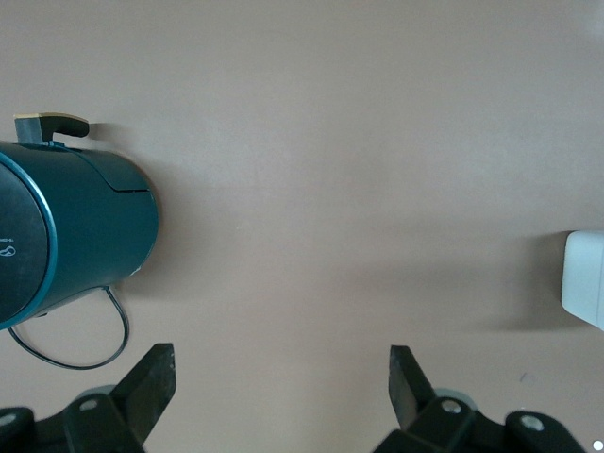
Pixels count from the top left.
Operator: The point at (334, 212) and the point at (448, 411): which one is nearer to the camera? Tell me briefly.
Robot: The point at (448, 411) is in front.
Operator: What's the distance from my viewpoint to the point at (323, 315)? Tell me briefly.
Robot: 645 mm or so.
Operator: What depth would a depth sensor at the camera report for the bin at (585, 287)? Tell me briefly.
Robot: Depth: 562 mm.
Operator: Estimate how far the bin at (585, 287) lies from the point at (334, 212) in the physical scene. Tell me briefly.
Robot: Just about 407 mm.
